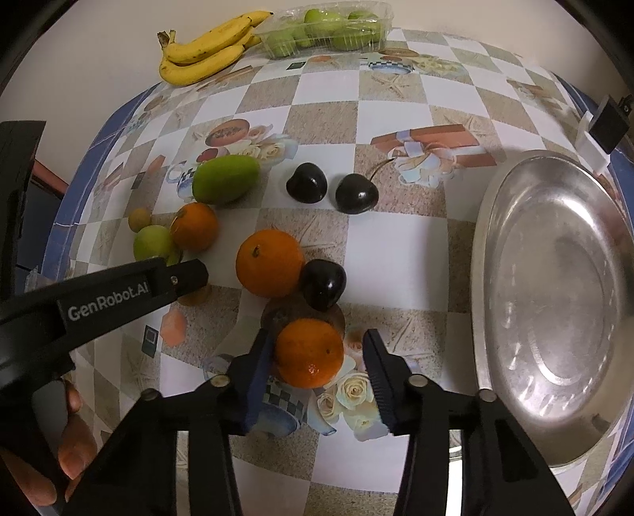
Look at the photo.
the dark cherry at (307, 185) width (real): 0.025 meters
